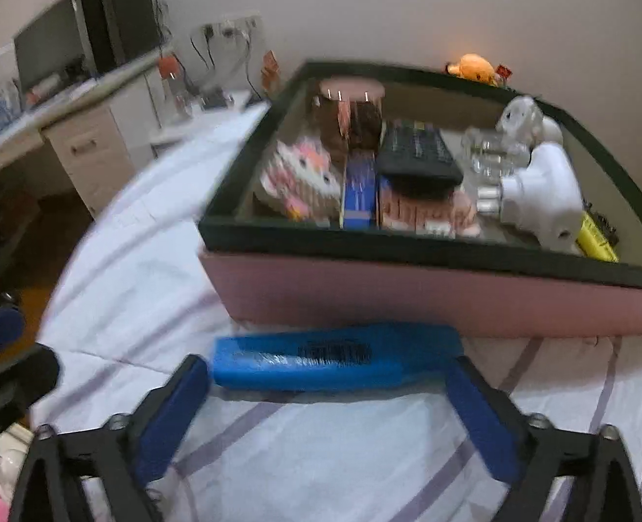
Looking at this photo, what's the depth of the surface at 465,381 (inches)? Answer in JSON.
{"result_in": 3.5}
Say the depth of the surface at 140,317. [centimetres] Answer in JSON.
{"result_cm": 13.3}
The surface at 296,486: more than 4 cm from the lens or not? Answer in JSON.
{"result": true}
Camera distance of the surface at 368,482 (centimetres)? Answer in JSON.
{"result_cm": 8.8}
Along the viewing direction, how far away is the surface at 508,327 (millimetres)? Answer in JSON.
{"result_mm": 113}
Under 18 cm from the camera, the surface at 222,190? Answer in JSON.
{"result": true}
